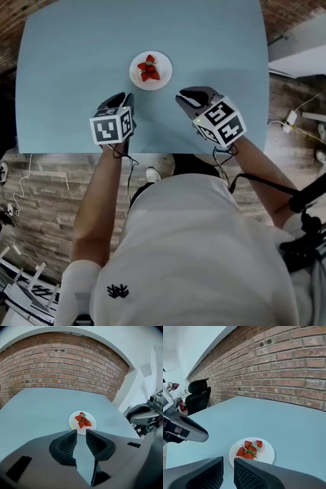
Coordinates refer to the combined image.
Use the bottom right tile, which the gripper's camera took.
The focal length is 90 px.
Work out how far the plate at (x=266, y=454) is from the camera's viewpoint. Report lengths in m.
~0.270 meters.
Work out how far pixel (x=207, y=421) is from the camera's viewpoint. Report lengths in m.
~0.557 meters.
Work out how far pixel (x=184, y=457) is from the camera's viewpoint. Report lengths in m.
~0.277 meters.
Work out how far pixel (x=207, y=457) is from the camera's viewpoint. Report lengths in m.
~0.282 meters.
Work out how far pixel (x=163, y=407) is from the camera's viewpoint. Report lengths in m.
~0.118 meters.
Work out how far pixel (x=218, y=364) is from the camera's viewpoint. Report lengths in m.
~1.150 meters.
